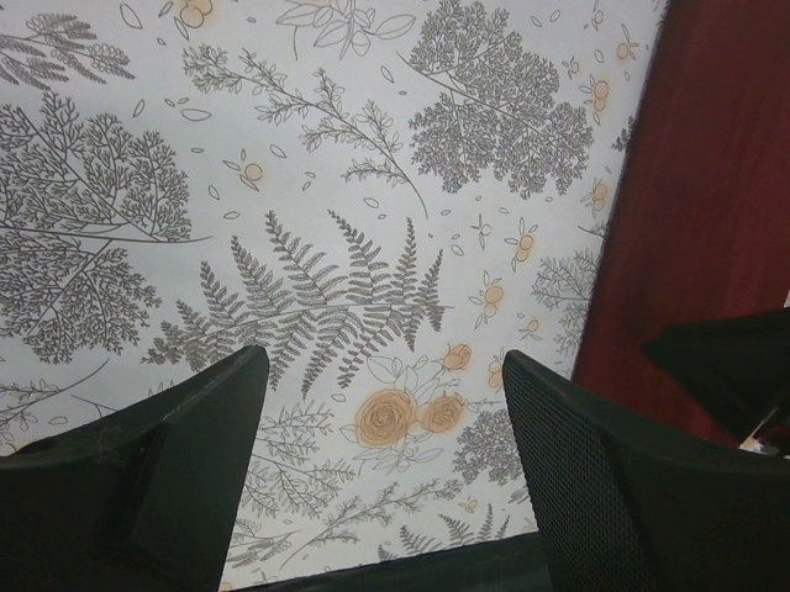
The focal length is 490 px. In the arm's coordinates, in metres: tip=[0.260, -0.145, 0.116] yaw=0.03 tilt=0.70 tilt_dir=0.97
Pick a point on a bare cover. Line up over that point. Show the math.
Bare cover: pixel (309, 186)
Spot straight below the gripper: (291, 276)
Offset right in the picture ≈ 0.010 m
Offset up in the picture ≈ 0.043 m
Picture right, in the arm's axes = (cos(yaw), sin(yaw)) = (cos(0.03), sin(0.03)) = (1.000, 0.030)
Picture up, in the arm's axes = (-sin(yaw), cos(yaw)) = (-0.030, 1.000)
Move = offset right · picture right + offset up · picture up = 0.010 · (1.000, 0.030) + 0.043 · (-0.030, 1.000) = (0.009, 0.043) m
Goal = tip + move = (0.260, -0.145) + (0.009, 0.043) = (0.269, -0.102) m
Length of the move = √(0.009² + 0.043²) = 0.044 m
Lined up before the move (within 0.02 m)? 0.044 ≥ 0.02, so no
